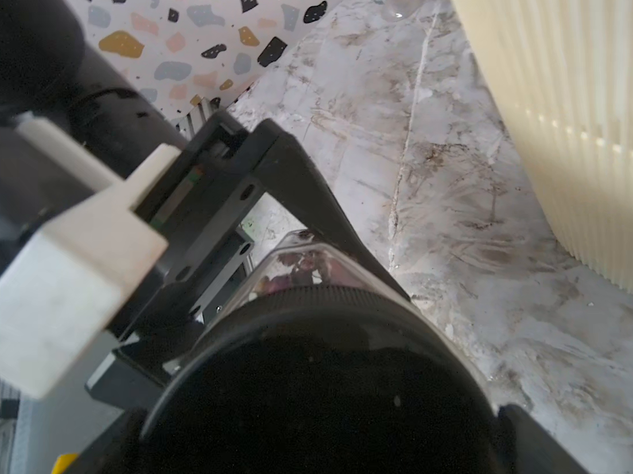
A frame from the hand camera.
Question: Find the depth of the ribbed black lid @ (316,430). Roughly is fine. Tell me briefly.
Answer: Maybe 8cm.

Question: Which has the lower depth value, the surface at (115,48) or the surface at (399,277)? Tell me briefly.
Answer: The surface at (399,277), by the look of it.

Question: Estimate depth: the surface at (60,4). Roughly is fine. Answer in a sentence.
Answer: Its depth is about 13cm.

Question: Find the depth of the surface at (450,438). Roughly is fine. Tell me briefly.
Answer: 8cm from the camera.

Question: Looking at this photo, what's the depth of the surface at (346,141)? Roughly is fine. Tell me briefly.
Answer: Estimated at 47cm.

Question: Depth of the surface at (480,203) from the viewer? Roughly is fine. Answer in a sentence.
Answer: Its depth is about 35cm.

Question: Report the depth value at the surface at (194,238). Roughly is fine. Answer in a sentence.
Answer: It's about 14cm away.

